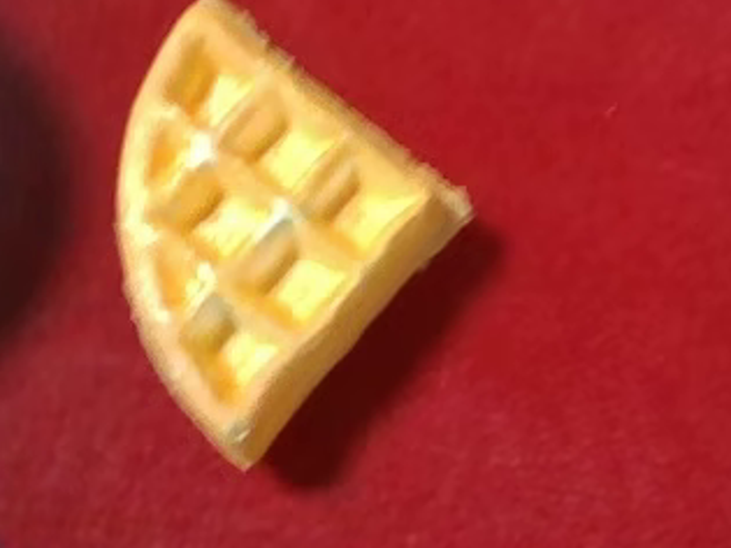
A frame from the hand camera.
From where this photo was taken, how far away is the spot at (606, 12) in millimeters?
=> 365
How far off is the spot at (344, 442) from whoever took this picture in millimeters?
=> 350
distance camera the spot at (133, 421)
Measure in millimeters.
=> 356
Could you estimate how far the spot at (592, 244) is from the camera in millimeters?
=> 354
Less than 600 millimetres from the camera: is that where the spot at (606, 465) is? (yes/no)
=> yes
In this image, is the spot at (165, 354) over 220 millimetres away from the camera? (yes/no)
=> yes
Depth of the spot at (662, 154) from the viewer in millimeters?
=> 357
